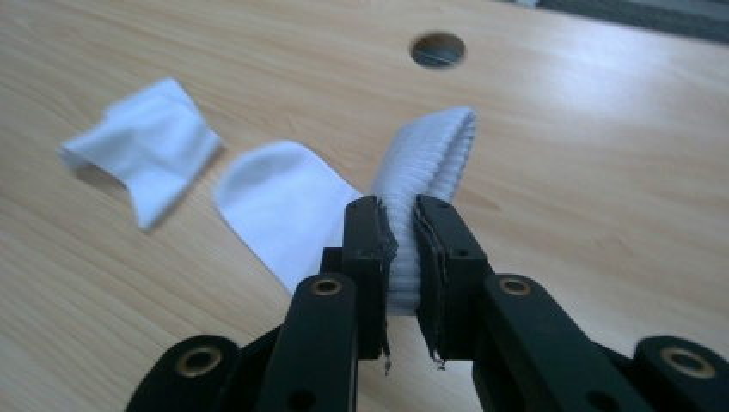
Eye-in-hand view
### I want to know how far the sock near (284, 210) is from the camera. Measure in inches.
11 in.

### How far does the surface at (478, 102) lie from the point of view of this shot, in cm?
30 cm.

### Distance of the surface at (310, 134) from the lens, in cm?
31 cm.

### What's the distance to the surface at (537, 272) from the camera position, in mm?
237 mm.

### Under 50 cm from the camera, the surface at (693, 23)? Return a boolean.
True

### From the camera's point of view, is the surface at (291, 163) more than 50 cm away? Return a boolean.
False

